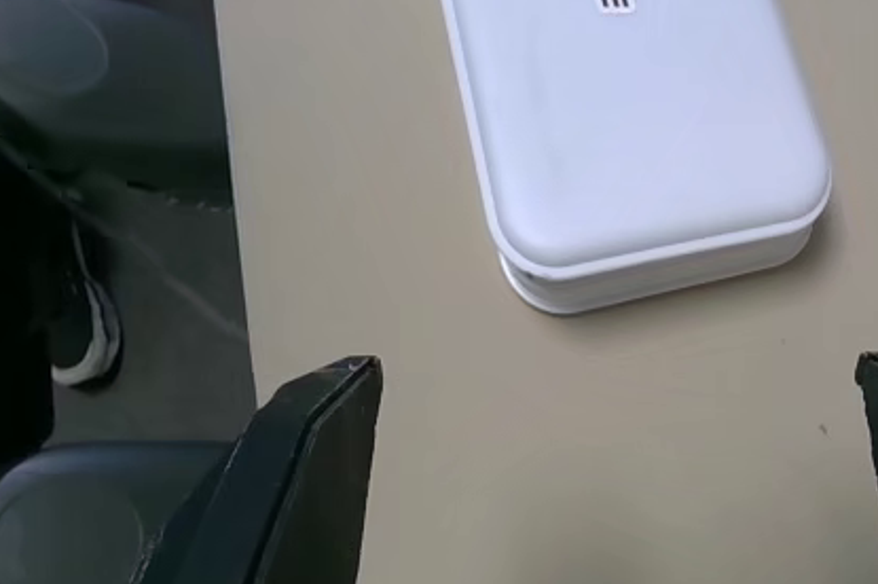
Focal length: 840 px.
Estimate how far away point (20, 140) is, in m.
0.40
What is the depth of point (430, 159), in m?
0.24
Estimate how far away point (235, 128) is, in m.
0.24
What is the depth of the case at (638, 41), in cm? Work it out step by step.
Physical size ≈ 8.8 cm
Endpoints: (457, 79), (778, 13)
Size in the image = √((778 - 457)² + (79 - 13)²) = 328 px
Depth = focal length · physical size / size in the image = 840 · 8.8 / 328 = 22.5 cm
